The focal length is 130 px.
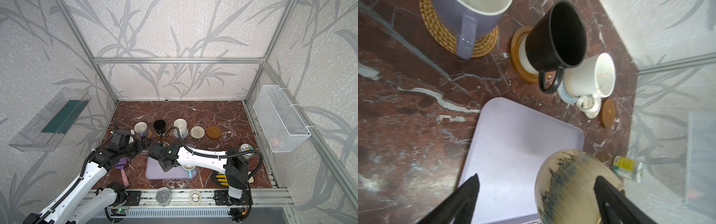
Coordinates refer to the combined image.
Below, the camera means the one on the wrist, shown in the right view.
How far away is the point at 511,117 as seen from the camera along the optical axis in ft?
0.832

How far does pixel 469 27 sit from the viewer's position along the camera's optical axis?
137 mm

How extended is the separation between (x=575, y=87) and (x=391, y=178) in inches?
13.43

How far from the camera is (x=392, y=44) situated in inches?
6.19

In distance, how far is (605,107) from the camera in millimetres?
475

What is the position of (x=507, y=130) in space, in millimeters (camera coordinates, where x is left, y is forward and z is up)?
(58, 249, -36)

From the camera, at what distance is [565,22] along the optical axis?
21.8 cm

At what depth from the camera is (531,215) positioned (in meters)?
0.288

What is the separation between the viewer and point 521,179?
0.893ft

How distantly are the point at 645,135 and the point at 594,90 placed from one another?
64.1cm

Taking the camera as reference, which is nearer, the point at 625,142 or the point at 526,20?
the point at 526,20

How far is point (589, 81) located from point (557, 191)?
0.703ft

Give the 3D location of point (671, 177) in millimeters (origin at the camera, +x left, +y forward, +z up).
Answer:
(-612, 571, -278)

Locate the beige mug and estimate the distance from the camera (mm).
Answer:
(571, 184), 129 mm

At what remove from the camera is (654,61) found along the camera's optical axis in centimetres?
69.4

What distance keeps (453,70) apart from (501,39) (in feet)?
0.334

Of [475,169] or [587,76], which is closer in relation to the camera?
[475,169]

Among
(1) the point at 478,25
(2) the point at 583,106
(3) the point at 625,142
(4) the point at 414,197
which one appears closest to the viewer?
(1) the point at 478,25
